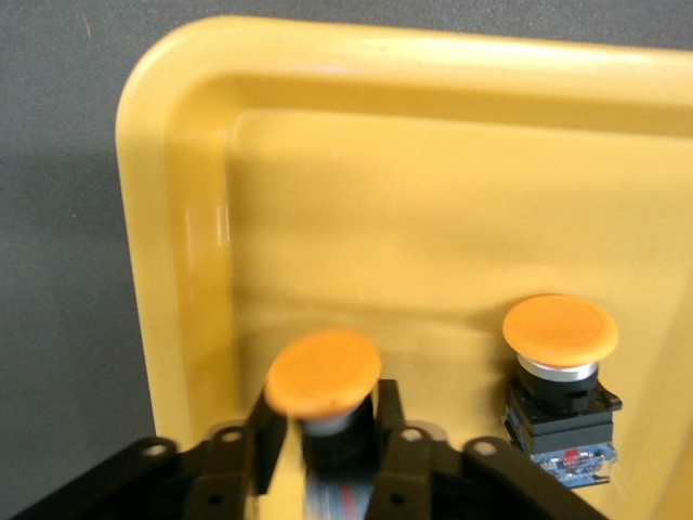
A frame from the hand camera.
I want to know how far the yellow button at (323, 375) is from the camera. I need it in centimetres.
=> In camera coordinates, the yellow button at (323, 375) has a depth of 14.0 centimetres.
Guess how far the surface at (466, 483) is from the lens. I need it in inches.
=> From the lens, the surface at (466, 483) is about 4.1 inches away.
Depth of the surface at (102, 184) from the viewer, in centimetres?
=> From where the picture was taken, the surface at (102, 184) is about 16.0 centimetres away.
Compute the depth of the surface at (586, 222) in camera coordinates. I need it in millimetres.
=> The depth of the surface at (586, 222) is 164 millimetres.
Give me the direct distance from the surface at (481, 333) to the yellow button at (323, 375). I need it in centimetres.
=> distance from the surface at (481, 333) to the yellow button at (323, 375) is roughly 7.8 centimetres
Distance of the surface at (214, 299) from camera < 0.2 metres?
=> yes
